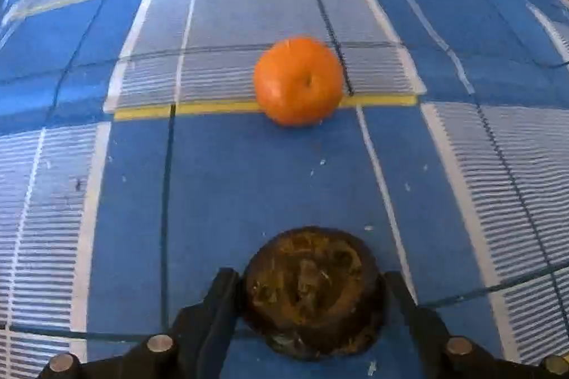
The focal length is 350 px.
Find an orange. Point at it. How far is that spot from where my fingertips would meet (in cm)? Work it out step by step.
Where the fingertips would meet: pixel (307, 277), depth ≈ 13.1 cm
Orange: pixel (298, 80), depth ≈ 14.2 cm
Forward = object depth − fingertip depth = 14.2 − 13.1 = 1.1 cm
Right of the fingertips ≈ -0.4 cm
Down from the fingertips ≈ -8.0 cm
Total distance = √(forward² + right² + down²) = √(1.1² + (-0.4)² + (-8.0)²) = 8.1 cm
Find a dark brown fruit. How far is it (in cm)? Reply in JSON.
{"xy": [314, 304], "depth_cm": 10.0}
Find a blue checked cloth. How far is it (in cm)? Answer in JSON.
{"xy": [507, 190], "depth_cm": 15.9}
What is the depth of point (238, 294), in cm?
11.0
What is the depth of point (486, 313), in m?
0.125
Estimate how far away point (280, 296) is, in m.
0.103
